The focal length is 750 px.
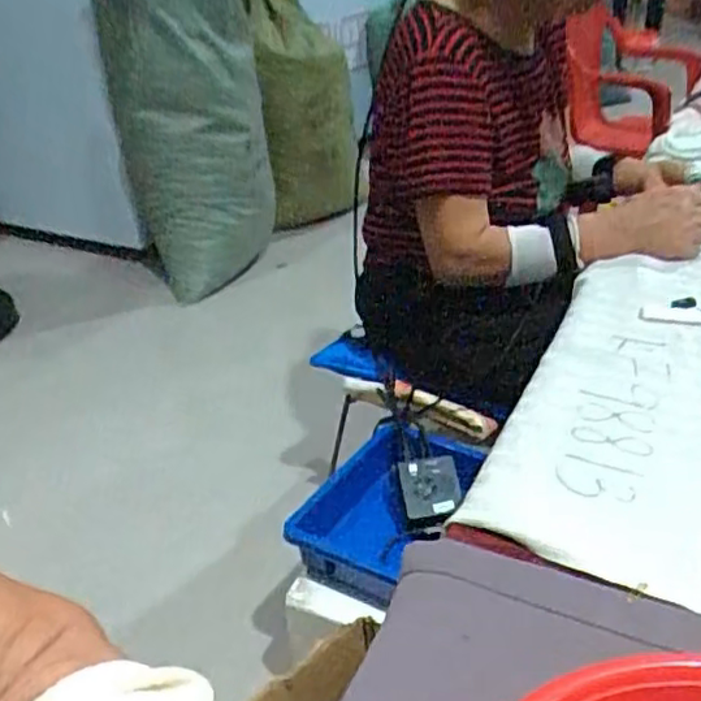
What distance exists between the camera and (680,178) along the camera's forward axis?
0.956 metres

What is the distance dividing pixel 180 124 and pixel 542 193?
1.210 m

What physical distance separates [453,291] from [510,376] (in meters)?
0.151

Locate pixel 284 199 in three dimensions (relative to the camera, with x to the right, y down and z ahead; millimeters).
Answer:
(-237, -542, 2720)

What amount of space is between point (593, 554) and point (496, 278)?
53.7 cm

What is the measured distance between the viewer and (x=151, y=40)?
5.930 ft

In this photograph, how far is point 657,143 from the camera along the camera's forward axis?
1.215 metres

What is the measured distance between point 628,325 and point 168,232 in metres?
1.616

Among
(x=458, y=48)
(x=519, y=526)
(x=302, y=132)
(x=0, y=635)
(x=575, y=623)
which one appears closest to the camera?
(x=0, y=635)

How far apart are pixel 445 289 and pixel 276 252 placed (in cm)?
131.4

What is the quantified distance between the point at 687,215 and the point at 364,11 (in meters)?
1.697

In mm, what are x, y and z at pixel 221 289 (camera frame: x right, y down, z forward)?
(-350, -166, 2065)

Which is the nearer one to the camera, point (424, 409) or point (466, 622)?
point (466, 622)

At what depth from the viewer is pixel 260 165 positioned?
6.386 ft

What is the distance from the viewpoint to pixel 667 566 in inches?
17.44

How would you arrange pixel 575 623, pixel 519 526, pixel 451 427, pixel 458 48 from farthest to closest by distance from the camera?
1. pixel 451 427
2. pixel 458 48
3. pixel 519 526
4. pixel 575 623

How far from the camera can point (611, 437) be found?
56.6cm

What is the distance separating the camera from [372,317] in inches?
44.02

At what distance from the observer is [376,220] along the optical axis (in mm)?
1005

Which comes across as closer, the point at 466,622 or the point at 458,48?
the point at 466,622

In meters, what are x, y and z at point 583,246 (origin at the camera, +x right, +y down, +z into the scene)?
(0.271, -0.121, 0.867)

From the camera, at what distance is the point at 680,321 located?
71.0cm

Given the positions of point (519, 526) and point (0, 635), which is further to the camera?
point (519, 526)
